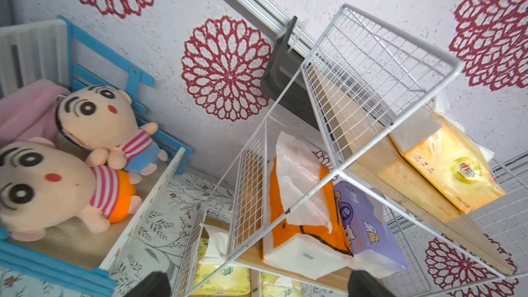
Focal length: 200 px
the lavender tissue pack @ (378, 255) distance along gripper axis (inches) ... 5.8
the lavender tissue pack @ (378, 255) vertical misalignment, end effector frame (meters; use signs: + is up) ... -0.154
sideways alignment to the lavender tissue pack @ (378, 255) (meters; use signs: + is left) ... -0.170
